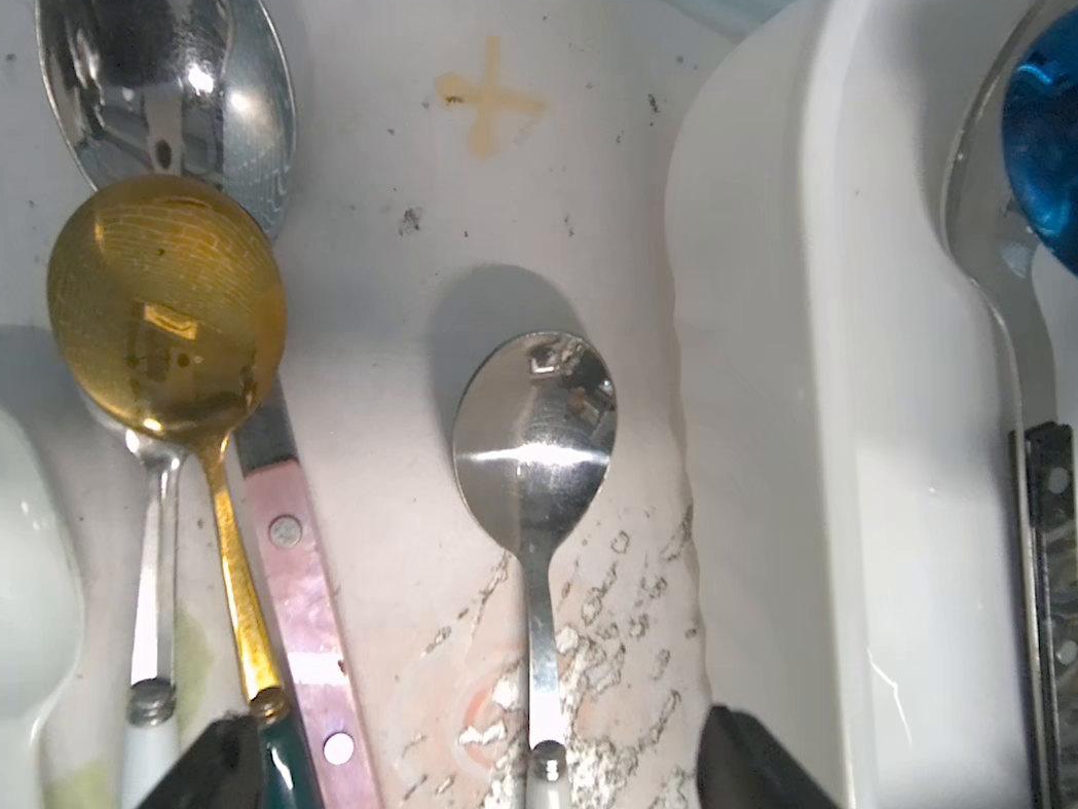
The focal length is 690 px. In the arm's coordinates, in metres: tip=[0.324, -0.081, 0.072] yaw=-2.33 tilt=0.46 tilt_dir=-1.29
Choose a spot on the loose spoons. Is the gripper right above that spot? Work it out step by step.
Loose spoons: at (168, 306)
Going straight down, the gripper lands at: (420, 540)
Gap right in the picture ≈ -0.047 m
Gap up in the picture ≈ 0.051 m
Picture right, in the arm's axes = (cos(yaw), sin(yaw)) = (cos(-2.33), sin(-2.33)) = (-0.688, -0.725)
Picture up, in the arm's axes = (-sin(yaw), cos(yaw)) = (0.725, -0.688)
Move = gap right × picture right + gap up × picture up = -0.047 × (-0.688, -0.725) + 0.051 × (0.725, -0.688) = (0.069, -0.001) m
New position = tip + move = (0.324, -0.081) + (0.069, -0.001) = (0.393, -0.082) m
Length of the move = √(0.069² + (-0.001)²) = 0.069 m
Lined up (within 0.02 m)? 0.069 ≥ 0.02, so no
